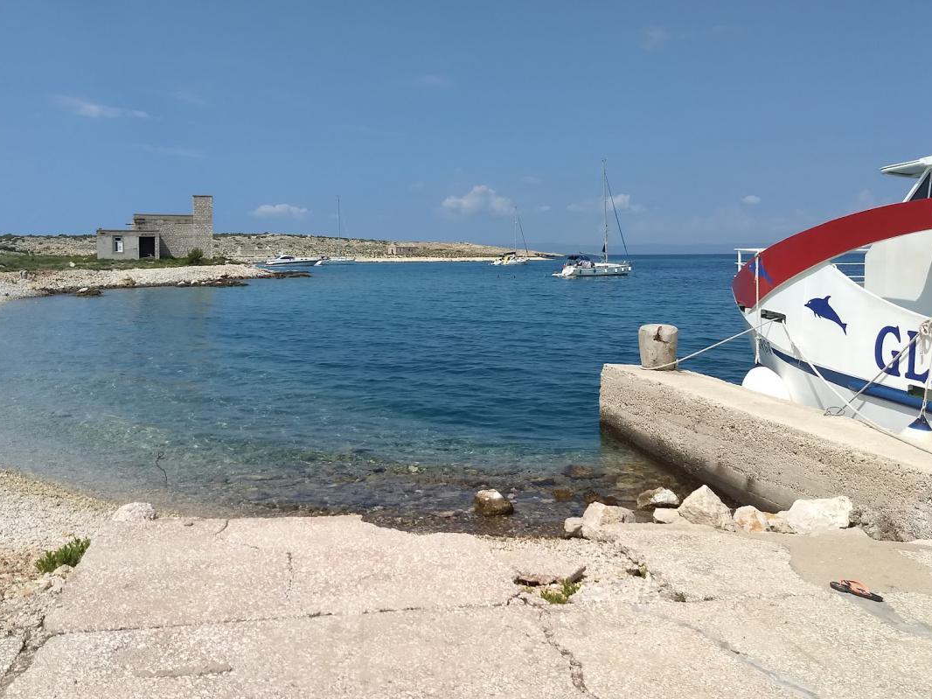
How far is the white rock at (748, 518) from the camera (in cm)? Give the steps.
Opposite edges: (732, 518), (766, 518)
Physical size ≈ 35.6 cm
Size in pixels = 766 - 732 = 34 px
Focal length ≈ 700 px
Depth = focal length × physical size / size in pixels = 700 × 35.6 / 34 = 732.9 cm
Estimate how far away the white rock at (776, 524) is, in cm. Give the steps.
Opposite edges: (762, 513), (794, 532)
Physical size ≈ 38.4 cm
Size in pixels = √((794 - 762)² + (532 - 513)²) = 37 px
Depth = focal length × physical size / size in pixels = 700 × 38.4 / 37 = 726.5 cm
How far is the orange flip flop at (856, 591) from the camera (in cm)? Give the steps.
Opposite edges: (829, 583), (883, 598)
Physical size ≈ 40.4 cm
Size in pixels = √((883 - 829)² + (598 - 583)²) = 56 px
Depth = focal length × physical size / size in pixels = 700 × 40.4 / 56 = 505.0 cm
